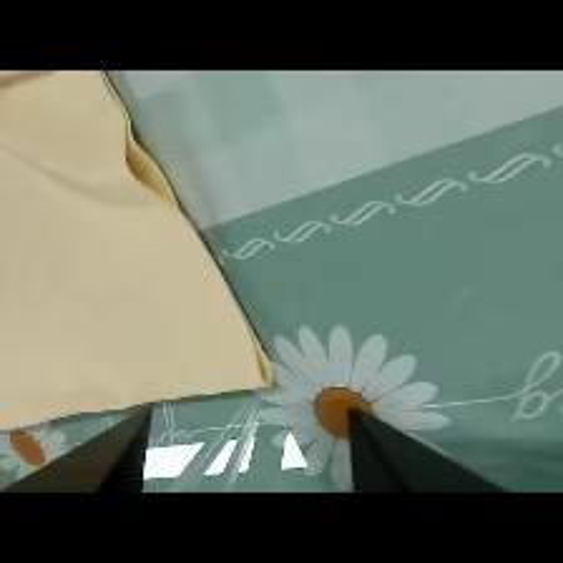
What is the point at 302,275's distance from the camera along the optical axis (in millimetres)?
328

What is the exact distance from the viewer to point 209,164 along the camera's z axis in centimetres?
32.3

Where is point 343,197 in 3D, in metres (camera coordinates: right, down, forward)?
(0.052, -0.061, 0.300)

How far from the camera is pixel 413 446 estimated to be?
163mm

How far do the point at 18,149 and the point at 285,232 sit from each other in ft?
0.61

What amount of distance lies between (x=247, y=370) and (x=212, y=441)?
0.08 m

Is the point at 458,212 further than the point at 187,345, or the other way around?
the point at 187,345

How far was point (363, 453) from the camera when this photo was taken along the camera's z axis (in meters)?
0.18

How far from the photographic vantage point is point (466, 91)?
260 mm

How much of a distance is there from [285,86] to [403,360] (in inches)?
6.29

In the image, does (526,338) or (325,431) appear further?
(325,431)

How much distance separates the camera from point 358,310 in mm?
322

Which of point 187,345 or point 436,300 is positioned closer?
point 436,300

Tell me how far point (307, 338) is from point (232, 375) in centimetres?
6.2

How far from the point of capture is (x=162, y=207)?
34.6cm

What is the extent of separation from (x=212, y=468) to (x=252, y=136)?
24.2 centimetres

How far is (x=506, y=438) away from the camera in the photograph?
31.7 cm

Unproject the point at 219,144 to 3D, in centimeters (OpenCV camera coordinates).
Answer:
(-1.3, -9.3, 31.5)

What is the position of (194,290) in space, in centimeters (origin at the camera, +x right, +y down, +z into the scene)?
(-3.1, -1.5, 36.2)

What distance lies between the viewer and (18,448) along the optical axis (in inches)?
20.47

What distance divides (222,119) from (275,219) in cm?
6.1
